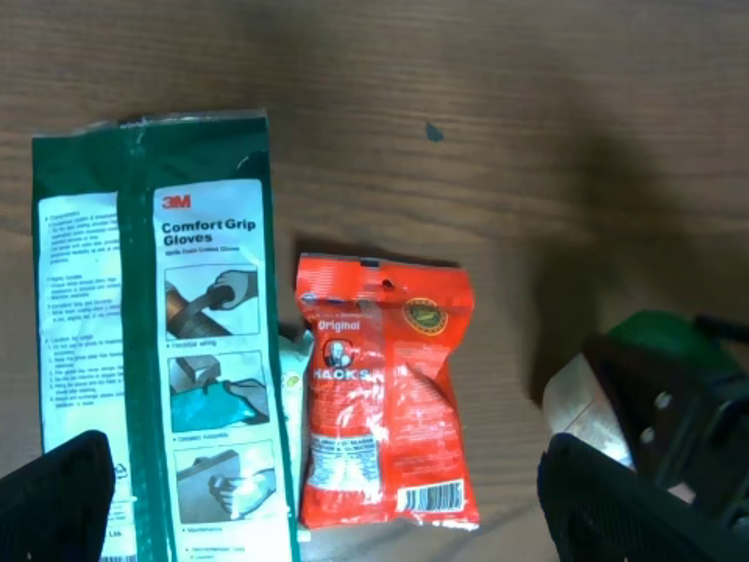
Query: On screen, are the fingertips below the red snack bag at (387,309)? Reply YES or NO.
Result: YES.
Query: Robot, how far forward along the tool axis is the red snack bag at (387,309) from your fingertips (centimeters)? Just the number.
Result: 19.3
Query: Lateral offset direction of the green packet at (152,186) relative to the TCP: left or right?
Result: left
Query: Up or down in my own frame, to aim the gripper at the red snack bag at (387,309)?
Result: down
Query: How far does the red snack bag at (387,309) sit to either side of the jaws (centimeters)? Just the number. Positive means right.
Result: 3.8
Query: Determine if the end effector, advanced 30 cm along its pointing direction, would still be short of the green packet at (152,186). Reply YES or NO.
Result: NO.
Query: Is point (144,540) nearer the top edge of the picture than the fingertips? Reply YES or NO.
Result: NO.
